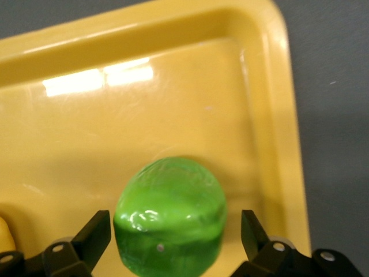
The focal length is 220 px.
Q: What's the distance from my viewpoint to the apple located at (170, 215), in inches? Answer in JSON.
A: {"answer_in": 4.7}
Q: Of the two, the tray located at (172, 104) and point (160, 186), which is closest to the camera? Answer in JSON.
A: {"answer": "point (160, 186)"}
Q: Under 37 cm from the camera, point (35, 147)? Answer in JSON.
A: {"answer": true}
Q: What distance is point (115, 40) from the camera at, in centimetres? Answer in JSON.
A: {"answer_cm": 15.7}
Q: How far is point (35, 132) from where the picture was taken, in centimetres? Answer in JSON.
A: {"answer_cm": 19.3}
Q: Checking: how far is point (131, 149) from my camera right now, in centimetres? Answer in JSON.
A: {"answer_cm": 18.6}
